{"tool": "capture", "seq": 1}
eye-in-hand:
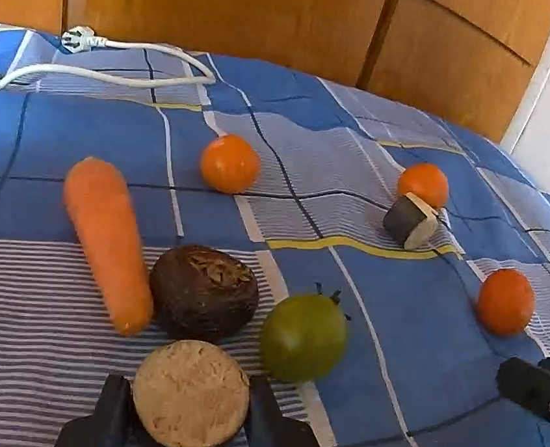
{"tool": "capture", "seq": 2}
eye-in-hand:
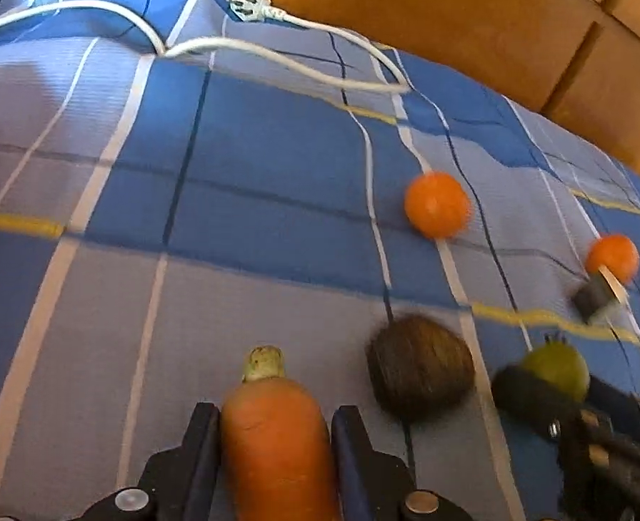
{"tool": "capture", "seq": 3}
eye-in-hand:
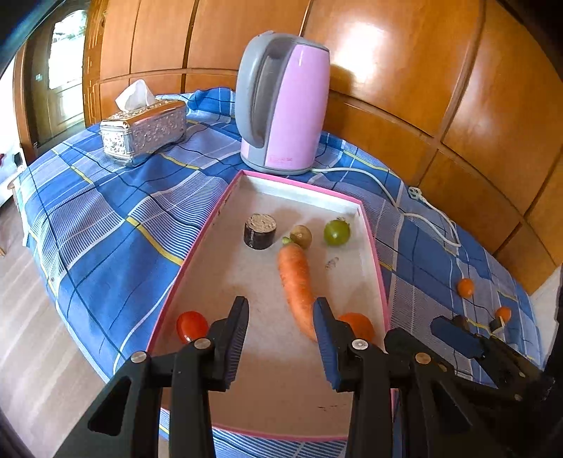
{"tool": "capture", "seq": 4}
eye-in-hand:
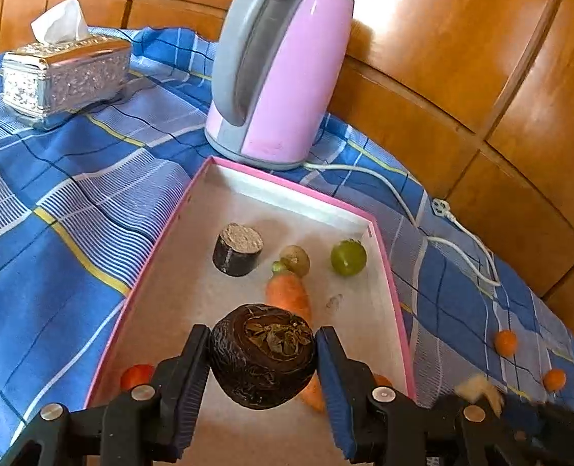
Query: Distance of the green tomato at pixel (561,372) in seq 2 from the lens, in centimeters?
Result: 15.0 centimeters
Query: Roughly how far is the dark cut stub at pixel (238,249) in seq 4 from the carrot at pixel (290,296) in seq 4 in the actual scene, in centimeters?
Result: 5.0 centimeters
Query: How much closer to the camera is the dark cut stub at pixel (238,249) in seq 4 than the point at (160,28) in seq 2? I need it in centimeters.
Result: 7.7 centimeters
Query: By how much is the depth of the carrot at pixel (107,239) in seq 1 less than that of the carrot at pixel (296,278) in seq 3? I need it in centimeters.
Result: 4.9 centimeters
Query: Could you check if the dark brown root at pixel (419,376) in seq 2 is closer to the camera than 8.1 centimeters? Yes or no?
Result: no
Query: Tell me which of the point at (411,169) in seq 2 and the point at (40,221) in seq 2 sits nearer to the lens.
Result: the point at (40,221) in seq 2
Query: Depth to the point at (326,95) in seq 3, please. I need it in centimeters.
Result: 29.0 centimeters
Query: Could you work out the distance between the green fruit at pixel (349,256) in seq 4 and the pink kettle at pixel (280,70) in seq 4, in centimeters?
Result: 20.0 centimeters
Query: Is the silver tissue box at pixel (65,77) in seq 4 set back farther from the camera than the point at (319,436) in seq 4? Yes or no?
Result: yes
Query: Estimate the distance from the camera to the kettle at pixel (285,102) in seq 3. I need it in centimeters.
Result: 26.8 centimeters
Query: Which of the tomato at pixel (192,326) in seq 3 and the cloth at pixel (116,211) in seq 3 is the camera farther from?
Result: the cloth
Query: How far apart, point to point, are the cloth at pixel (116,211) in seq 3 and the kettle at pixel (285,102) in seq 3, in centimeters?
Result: 28.9 centimeters
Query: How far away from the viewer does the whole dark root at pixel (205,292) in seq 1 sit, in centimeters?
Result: 13.8 centimeters
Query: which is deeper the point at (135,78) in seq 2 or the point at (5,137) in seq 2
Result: the point at (135,78) in seq 2
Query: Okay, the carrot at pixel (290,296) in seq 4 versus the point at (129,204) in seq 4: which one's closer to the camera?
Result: the carrot at pixel (290,296) in seq 4
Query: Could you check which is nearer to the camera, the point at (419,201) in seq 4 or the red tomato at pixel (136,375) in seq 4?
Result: the red tomato at pixel (136,375) in seq 4
